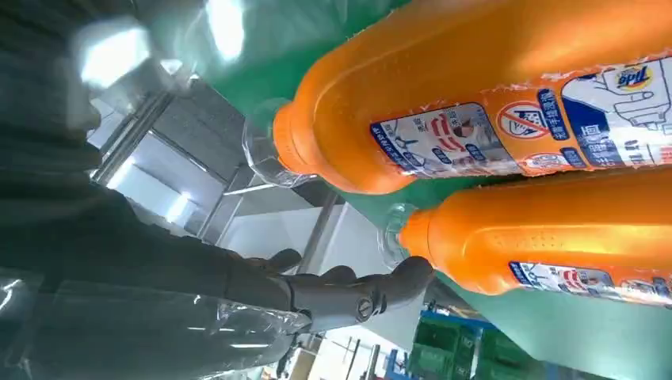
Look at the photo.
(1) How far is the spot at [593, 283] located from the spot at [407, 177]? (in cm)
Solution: 11.7 cm
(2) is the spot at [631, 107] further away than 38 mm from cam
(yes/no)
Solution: yes
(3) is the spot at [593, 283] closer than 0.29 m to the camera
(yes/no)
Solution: yes
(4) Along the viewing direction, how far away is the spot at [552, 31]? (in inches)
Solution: 3.6 in
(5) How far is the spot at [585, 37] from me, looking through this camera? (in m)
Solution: 0.087 m
